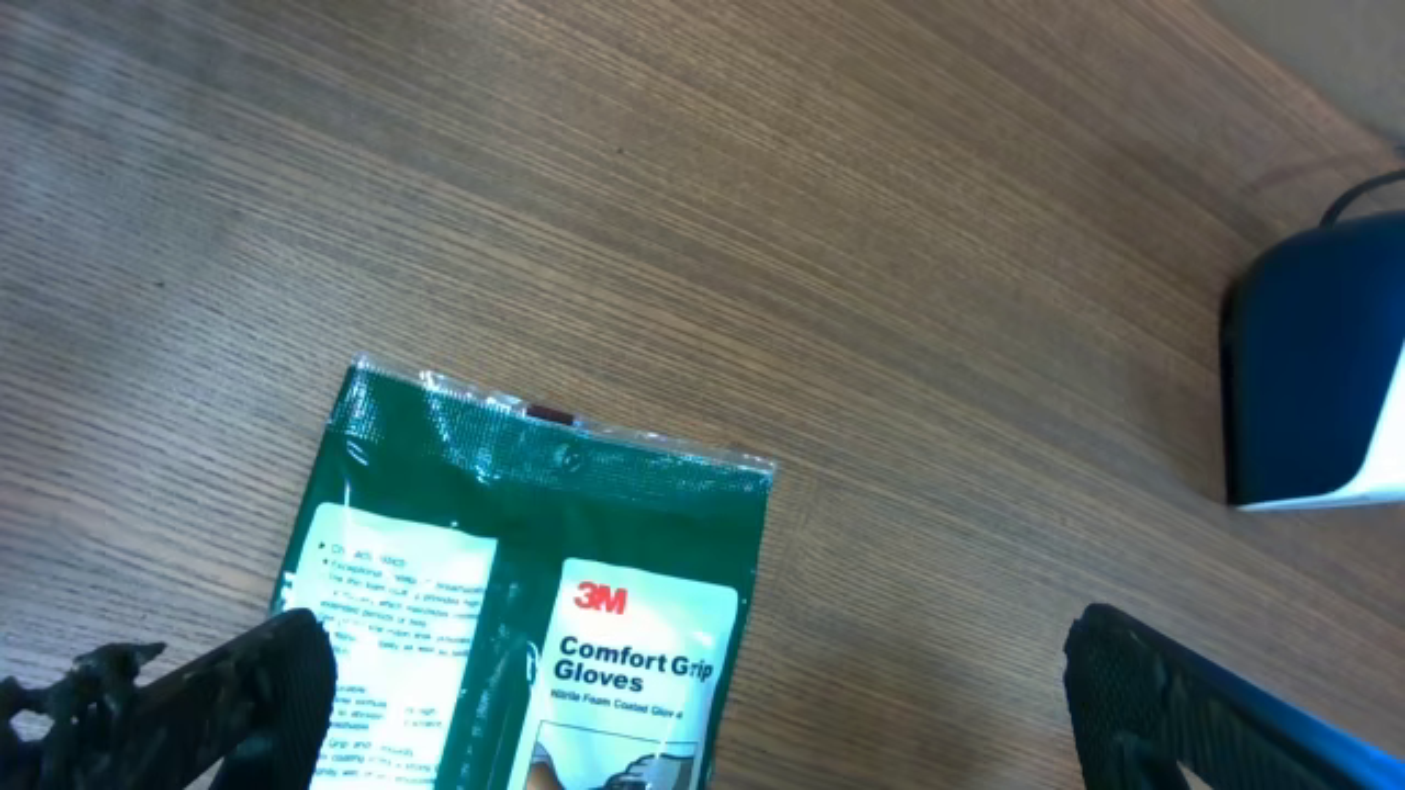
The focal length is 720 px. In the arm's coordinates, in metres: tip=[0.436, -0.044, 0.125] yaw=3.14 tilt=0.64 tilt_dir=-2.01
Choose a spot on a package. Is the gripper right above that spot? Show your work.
Package: at (519, 562)
Going straight down, the gripper lands at: (573, 553)
Offset right in the image ≈ -0.016 m
Offset up in the image ≈ -0.002 m
Image right, in the arm's axes = (cos(yaw), sin(yaw)) = (cos(3.14), sin(3.14)) = (-1.000, 0.002)
Image up, in the arm's axes = (-sin(yaw), cos(yaw)) = (-0.002, -1.000)
Move = offset right · image right + offset up · image up = -0.016 · (-1.000, 0.002) + (-0.002) · (-0.002, -1.000) = (0.016, 0.002) m
Goal = tip + move = (0.436, -0.044) + (0.016, 0.002) = (0.452, -0.042) m
Length of the move = √(0.016² + 0.002²) = 0.016 m
Lined up (within 0.02 m)? 0.016 < 0.02, so yes
